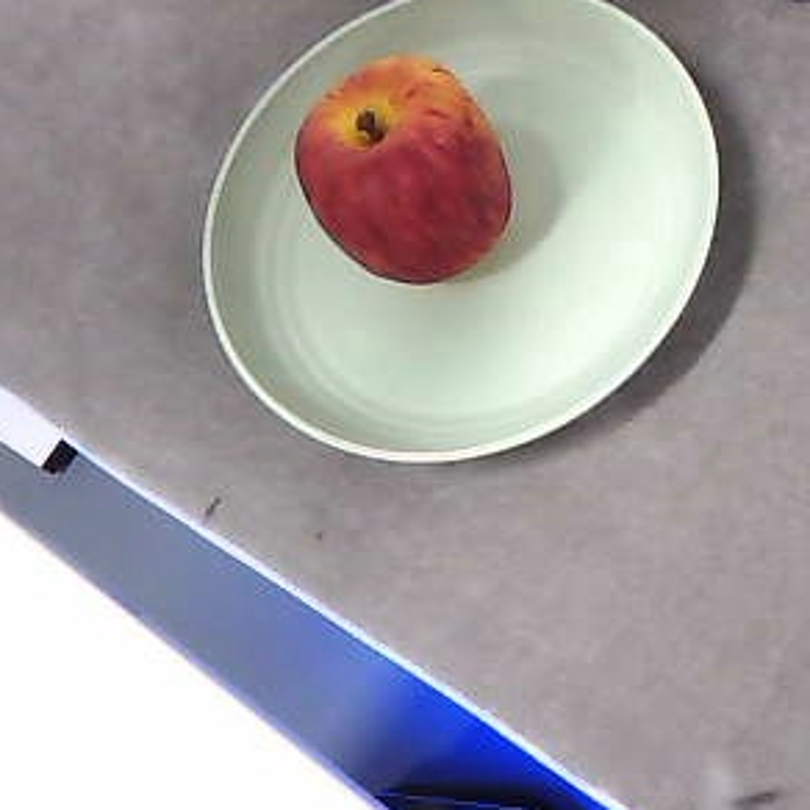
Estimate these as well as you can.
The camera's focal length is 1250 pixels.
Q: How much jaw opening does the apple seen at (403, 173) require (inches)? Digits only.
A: 2.7
